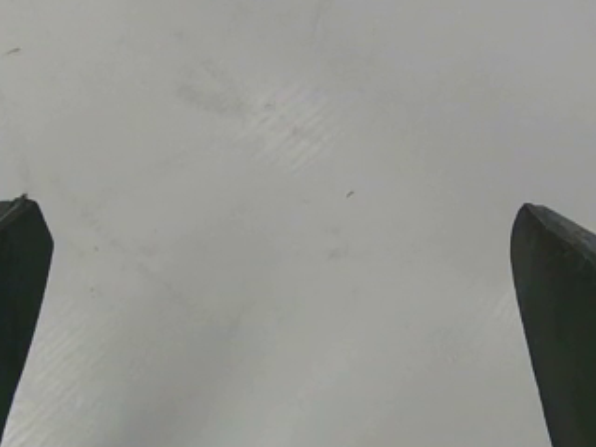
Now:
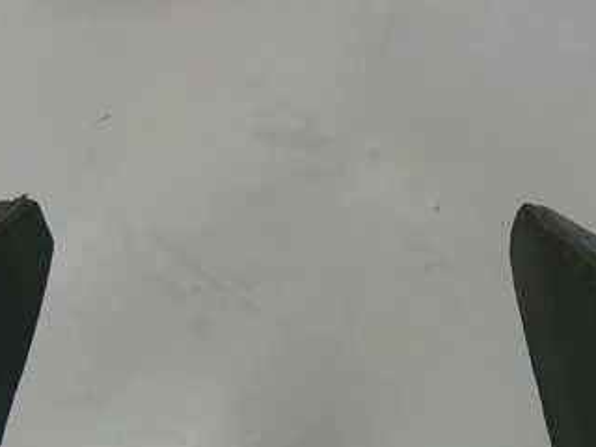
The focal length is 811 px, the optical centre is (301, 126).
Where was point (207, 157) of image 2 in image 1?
[121, 108]
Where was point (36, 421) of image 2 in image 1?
out of view
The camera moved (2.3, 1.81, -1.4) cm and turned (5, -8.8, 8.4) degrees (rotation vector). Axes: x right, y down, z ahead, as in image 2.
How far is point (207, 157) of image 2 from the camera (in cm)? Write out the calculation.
In image 1: (121, 108)
Lens distortion: small
With the camera's turn undone = (121, 108) rotated by (-5, 8.8, -8.4) degrees = (252, 195)
Shift in x = 252 - 207 = 45 px
Pixels from centre = 252 - 301 = -49 px
Depth = (focal length * move right - pixels from centre * move ahead) / shift = (811 * 2.3 - (-49) * (-1.4)) / 45 = (1865.3 - 68.6) / 45 = 1796.7 / 45 = 39.9 cm
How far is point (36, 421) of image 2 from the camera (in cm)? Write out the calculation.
In image 1: out of view, so can't triangulate
Depth: about 32.7 cm
